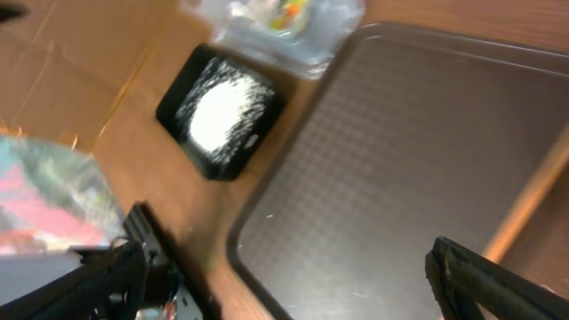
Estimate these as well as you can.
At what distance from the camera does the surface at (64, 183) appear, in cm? 86.1
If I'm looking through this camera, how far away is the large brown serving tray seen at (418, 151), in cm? 33.8
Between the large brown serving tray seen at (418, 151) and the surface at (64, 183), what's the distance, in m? 0.972
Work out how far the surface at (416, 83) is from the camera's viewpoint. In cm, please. 36.4
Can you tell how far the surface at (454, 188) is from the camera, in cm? 30.6
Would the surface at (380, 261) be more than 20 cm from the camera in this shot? yes
